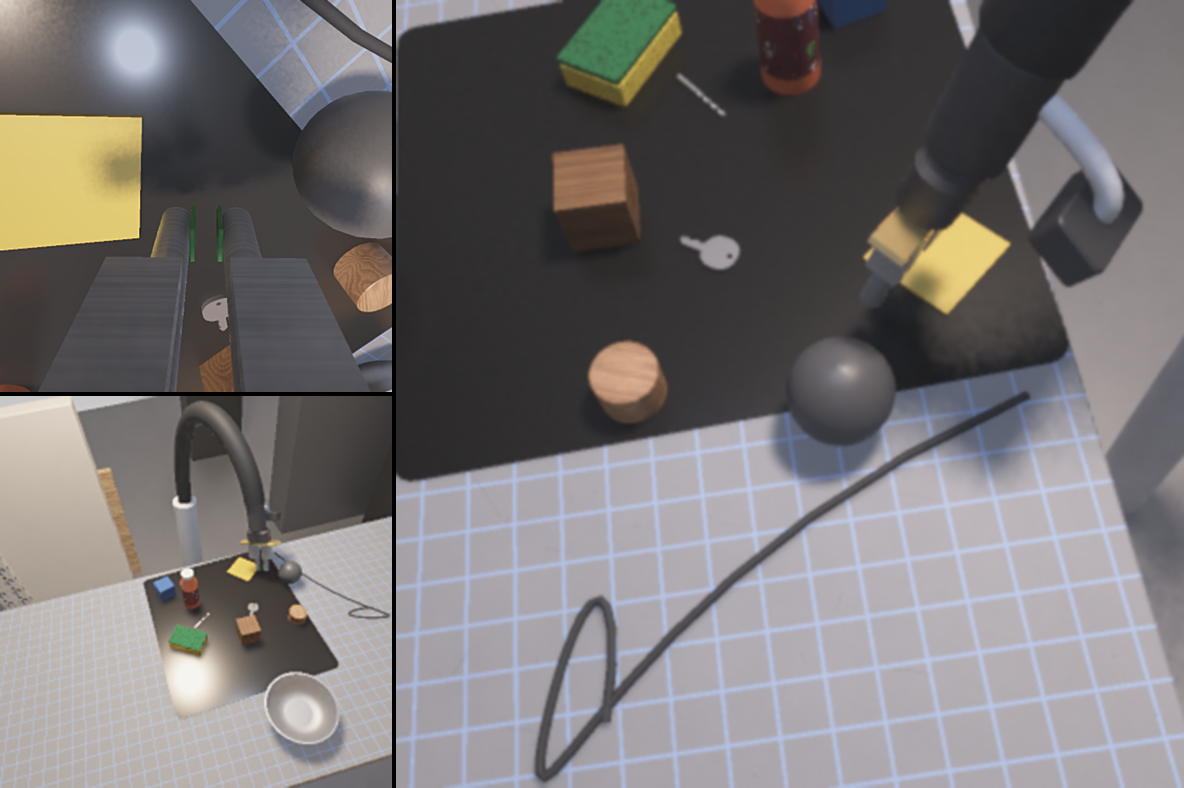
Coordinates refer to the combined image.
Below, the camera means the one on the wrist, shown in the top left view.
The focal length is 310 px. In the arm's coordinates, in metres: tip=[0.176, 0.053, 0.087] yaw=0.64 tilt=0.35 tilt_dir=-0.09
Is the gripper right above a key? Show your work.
Key: at (216, 310)
Where the gripper would land: (191, 180)
Gap right in the image ≈ 0.015 m
Gap up in the image ≈ -0.119 m
Image right, in the arm's axes = (cos(yaw), sin(yaw)) = (cos(0.64), sin(0.64)) = (0.802, 0.597)
Image up, in the arm's axes = (-sin(yaw), cos(yaw)) = (-0.597, 0.802)
Move = gap right × image right + gap up × image up = 0.015 × (0.802, 0.597) + (-0.119) × (-0.597, 0.802) = (0.083, -0.086) m
Target = tip + move = (0.176, 0.053) + (0.083, -0.086) = (0.259, -0.033) m
Length of the move = √(0.083² + (-0.086)²) = 0.120 m
Lined up (within 0.02 m)? 0.120 ≥ 0.02, so no
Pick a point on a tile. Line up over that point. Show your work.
Tile: at (53, 176)
Where the gripper would land: (191, 180)
Gap right in the image ≈ -0.064 m
Gap up in the image ≈ 0.016 m
Image right, in the arm's axes = (cos(yaw), sin(yaw)) = (cos(0.64), sin(0.64)) = (0.802, 0.597)
Image up, in the arm's axes = (-sin(yaw), cos(yaw)) = (-0.597, 0.802)
Move = gap right × image right + gap up × image up = -0.064 × (0.802, 0.597) + 0.016 × (-0.597, 0.802) = (-0.061, -0.025) m
Target = tip + move = (0.176, 0.053) + (-0.061, -0.025) = (0.115, 0.028) m
Length of the move = √((-0.061)² + (-0.025)²) = 0.066 m
Already lined up (within 0.02 m)? 0.066 ≥ 0.02, so no
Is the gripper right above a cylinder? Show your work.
Cylinder: at (371, 276)
Where the gripper would land: (191, 180)
Gap right in the image ≈ 0.123 m
Gap up in the image ≈ -0.088 m
Image right, in the arm's axes = (cos(yaw), sin(yaw)) = (cos(0.64), sin(0.64)) = (0.802, 0.597)
Image up, in the arm's axes = (-sin(yaw), cos(yaw)) = (-0.597, 0.802)
Move = gap right × image right + gap up × image up = 0.123 × (0.802, 0.597) + (-0.088) × (-0.597, 0.802) = (0.151, 0.003) m
Target = tip + move = (0.176, 0.053) + (0.151, 0.003) = (0.327, 0.056) m
Length of the move = √(0.151² + 0.003²) = 0.151 m
Lined up (within 0.02 m)? 0.151 ≥ 0.02, so no
